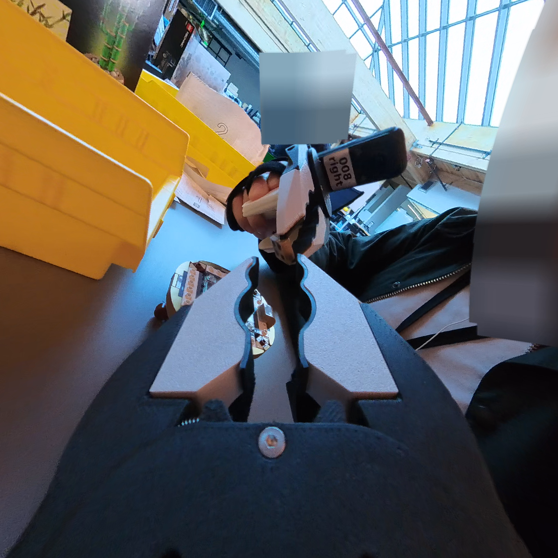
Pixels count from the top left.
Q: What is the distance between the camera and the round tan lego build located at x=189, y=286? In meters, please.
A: 0.189 m
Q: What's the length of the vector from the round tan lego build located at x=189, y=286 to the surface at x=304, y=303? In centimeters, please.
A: 11.6 cm
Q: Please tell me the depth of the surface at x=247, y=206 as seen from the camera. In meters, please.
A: 0.194 m
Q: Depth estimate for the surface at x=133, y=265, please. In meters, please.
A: 0.180 m
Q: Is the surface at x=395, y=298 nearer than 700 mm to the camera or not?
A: Yes
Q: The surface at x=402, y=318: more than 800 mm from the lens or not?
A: No
